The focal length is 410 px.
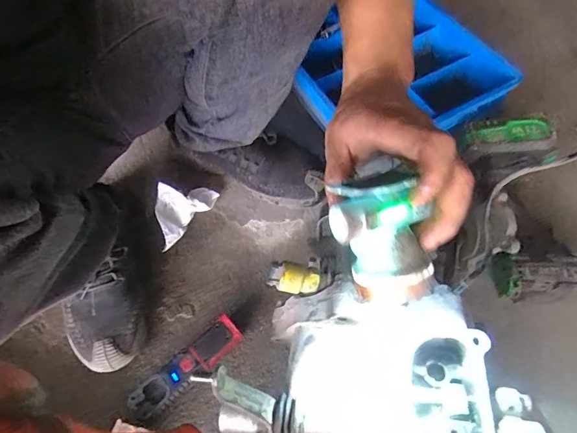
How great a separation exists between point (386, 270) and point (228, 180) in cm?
42.8

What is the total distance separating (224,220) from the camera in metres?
0.628

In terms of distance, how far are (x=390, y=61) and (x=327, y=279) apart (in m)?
0.205

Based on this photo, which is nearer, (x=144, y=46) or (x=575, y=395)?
(x=144, y=46)

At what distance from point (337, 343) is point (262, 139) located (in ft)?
1.115

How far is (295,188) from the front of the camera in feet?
1.964

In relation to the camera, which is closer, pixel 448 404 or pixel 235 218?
pixel 448 404

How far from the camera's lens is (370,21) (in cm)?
32.7

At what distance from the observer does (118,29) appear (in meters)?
0.339

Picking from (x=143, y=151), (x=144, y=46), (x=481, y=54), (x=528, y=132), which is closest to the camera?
(x=144, y=46)

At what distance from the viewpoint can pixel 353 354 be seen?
355 mm

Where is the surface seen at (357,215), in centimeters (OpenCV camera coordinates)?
(4.3, -0.1, 25.4)

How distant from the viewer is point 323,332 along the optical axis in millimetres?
375

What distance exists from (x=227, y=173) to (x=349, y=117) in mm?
366

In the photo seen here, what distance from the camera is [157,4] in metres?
0.298

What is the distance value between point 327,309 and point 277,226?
25.5 cm

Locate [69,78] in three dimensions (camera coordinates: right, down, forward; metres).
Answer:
(-0.209, -0.131, 0.391)

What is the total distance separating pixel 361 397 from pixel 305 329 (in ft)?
0.247

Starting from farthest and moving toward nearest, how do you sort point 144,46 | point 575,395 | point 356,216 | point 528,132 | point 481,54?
point 481,54 > point 528,132 > point 575,395 > point 144,46 > point 356,216

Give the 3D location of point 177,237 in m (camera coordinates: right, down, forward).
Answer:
(-0.165, 0.031, 0.610)

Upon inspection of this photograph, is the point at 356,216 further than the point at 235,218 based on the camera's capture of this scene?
No

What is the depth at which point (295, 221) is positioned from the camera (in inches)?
24.39

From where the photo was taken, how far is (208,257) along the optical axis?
601 mm
